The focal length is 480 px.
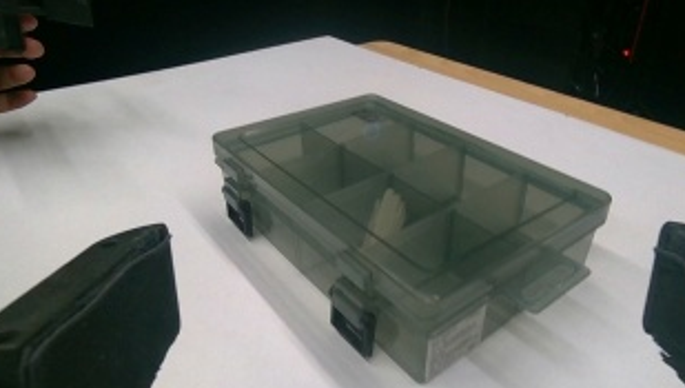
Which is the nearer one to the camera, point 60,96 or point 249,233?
point 249,233

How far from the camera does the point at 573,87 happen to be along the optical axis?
1.571 meters

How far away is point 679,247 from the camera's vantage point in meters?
0.076

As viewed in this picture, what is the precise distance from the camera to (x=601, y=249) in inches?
10.80

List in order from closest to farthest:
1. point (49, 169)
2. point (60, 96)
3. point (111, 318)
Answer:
point (111, 318), point (49, 169), point (60, 96)

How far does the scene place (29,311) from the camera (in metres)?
0.062

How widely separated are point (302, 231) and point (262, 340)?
5.5 cm

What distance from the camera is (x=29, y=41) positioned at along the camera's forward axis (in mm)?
418

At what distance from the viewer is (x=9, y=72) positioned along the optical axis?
0.413 meters

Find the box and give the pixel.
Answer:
(420, 218)

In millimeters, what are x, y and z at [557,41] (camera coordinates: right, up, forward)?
(671, 476, 1477)

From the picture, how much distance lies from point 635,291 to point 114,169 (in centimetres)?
36.6

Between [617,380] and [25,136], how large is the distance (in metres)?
0.488

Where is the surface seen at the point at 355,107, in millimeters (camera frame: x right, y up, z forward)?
(10, 64, 361)

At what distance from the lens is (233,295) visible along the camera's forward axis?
25.6cm

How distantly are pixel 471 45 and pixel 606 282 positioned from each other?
152.1 cm

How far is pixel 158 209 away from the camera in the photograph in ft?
1.093

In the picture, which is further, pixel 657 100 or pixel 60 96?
pixel 657 100
